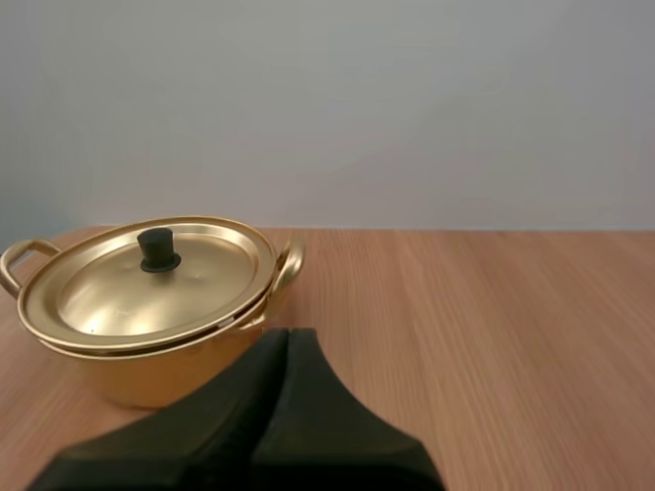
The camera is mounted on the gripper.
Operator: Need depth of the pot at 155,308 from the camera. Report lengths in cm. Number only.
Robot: 24.6
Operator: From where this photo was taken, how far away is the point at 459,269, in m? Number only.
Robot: 0.418
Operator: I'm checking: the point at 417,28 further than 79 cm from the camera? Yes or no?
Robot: no
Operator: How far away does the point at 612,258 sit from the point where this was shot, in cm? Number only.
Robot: 43.6
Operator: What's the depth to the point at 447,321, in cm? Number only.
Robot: 34.4
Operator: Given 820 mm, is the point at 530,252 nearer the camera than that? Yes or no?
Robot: yes
